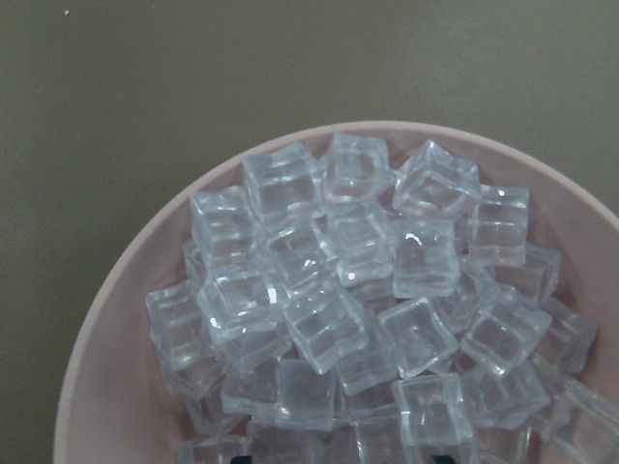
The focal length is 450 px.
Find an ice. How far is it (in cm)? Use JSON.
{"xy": [422, 342], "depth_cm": 16.8}
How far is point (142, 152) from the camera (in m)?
0.267
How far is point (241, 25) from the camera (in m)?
0.292
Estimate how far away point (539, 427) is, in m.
0.176
